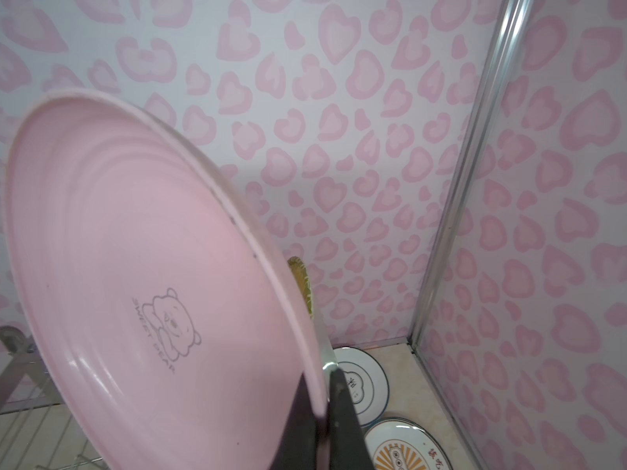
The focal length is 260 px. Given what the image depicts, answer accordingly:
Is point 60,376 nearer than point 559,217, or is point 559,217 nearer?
point 60,376

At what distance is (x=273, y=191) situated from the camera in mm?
545

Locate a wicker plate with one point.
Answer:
(301, 280)

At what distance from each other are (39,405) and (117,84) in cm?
72.5

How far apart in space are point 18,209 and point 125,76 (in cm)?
39.3

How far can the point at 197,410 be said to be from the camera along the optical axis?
0.473ft

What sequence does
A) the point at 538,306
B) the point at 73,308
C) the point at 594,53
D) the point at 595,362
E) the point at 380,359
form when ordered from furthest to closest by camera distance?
the point at 380,359, the point at 538,306, the point at 595,362, the point at 594,53, the point at 73,308

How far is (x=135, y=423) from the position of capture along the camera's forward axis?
0.16 meters

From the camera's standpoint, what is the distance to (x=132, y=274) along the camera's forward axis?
0.453ft

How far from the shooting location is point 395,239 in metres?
0.65

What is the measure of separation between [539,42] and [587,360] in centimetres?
48.3

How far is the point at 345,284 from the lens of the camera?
0.69 m

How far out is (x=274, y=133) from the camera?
49.6 centimetres

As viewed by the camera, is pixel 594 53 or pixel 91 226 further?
pixel 594 53

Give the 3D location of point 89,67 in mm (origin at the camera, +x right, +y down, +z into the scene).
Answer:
(-339, -239, 409)

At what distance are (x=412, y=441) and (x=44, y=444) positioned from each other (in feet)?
2.60

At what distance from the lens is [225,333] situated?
0.12 meters

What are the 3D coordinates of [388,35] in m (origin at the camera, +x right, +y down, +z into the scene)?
(0.131, -0.322, 0.452)
